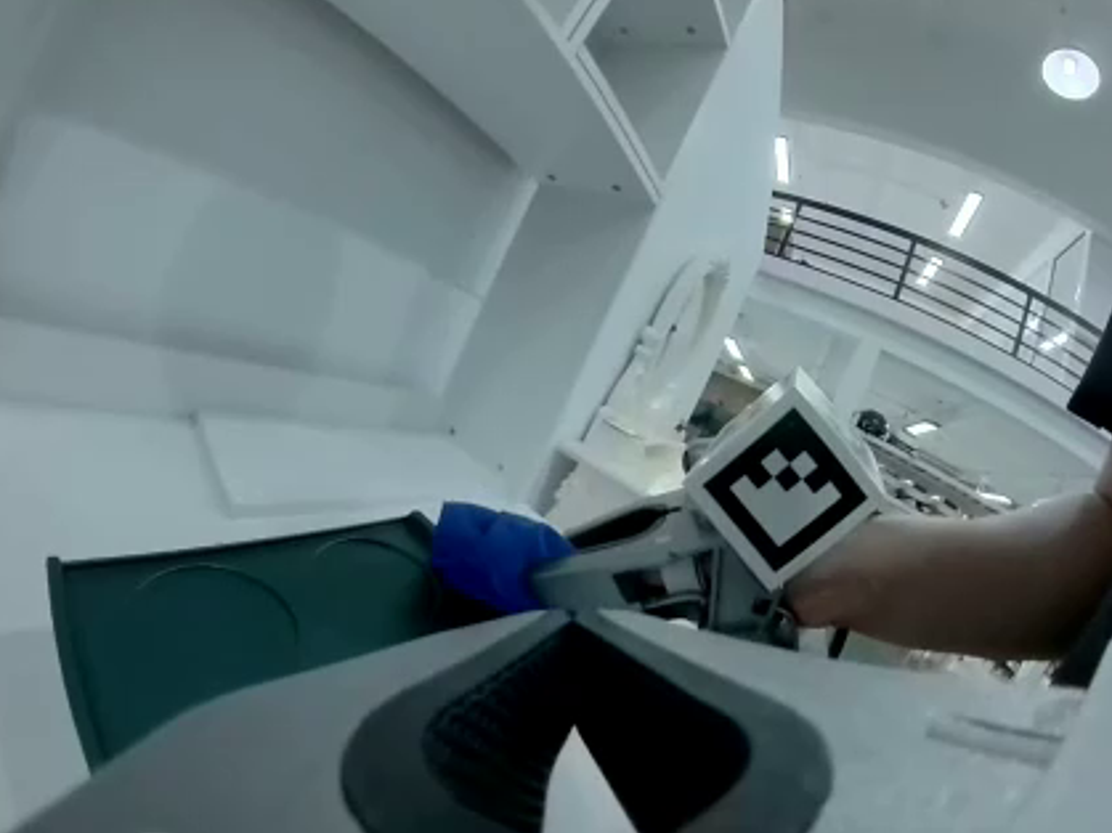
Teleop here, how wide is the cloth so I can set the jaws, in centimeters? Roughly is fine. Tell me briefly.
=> Looks like 7 centimetres.
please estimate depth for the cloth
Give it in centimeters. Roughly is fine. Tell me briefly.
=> Estimated at 23 centimetres.
